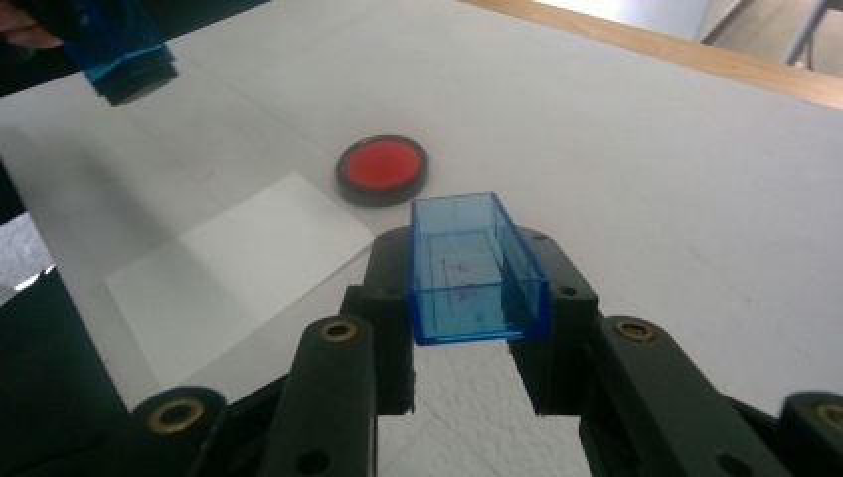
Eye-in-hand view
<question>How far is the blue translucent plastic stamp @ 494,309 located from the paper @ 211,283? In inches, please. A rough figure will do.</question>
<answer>My estimate is 10 inches.</answer>
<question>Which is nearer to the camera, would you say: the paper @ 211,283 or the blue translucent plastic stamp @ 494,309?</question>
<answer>The blue translucent plastic stamp, it seems.</answer>
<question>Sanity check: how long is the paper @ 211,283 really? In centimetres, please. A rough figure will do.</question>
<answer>I'd say 15 centimetres.</answer>
